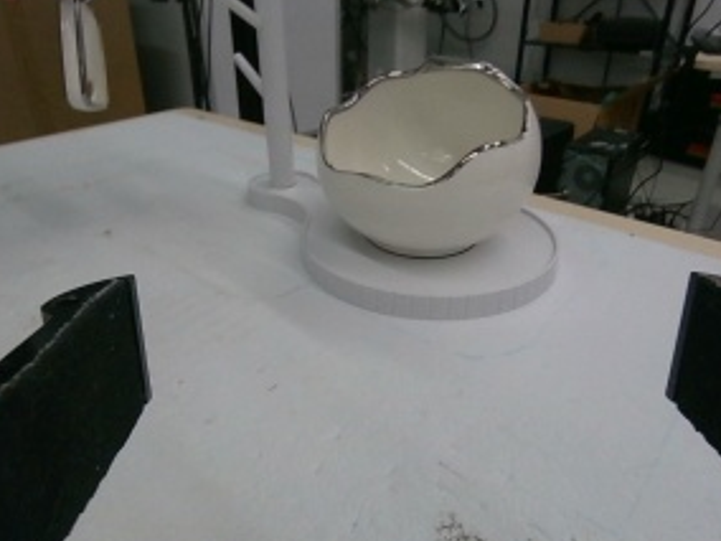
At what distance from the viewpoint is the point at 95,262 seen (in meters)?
0.36

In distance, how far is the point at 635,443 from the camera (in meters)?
0.23

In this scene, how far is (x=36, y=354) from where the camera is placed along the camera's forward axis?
0.202 feet

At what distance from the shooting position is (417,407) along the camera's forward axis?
0.799 ft

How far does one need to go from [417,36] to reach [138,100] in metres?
1.66

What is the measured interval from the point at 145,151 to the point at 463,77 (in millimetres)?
380

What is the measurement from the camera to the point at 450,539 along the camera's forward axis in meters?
0.19

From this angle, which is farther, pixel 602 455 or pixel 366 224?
pixel 366 224

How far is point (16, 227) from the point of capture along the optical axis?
0.41 m

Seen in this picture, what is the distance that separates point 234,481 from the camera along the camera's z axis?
208 mm

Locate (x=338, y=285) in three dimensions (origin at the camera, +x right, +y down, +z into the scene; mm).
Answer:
(-13, 9, 321)

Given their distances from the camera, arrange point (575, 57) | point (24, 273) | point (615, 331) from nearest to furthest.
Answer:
point (615, 331) → point (24, 273) → point (575, 57)

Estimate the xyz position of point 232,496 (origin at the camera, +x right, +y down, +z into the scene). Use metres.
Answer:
(-0.047, 0.084, 0.202)

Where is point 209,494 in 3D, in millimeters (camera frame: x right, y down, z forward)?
(-56, 83, 202)

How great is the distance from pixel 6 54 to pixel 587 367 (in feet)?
6.49

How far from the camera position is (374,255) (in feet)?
1.12

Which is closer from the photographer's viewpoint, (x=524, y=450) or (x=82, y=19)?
(x=524, y=450)

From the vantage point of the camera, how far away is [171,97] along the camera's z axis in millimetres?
2537

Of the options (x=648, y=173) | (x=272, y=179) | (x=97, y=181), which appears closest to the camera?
(x=272, y=179)

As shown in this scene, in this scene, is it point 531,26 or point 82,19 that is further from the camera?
point 531,26

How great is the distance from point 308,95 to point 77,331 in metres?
2.56

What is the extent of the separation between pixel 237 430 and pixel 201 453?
1.7 cm

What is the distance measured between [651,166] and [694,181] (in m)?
0.22
